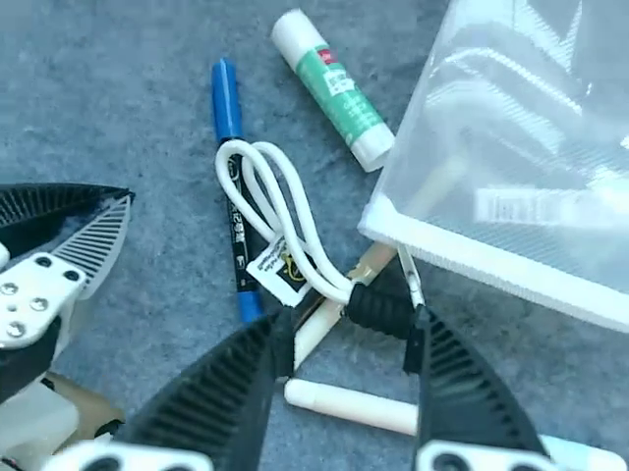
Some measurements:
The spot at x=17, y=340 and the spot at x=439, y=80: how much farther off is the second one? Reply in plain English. The spot at x=439, y=80 sits 6.9 centimetres further back.
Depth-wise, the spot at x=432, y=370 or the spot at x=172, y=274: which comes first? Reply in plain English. The spot at x=432, y=370 is nearer the lens.
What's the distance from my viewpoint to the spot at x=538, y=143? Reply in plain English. It's roughly 20.0 centimetres from the lens.
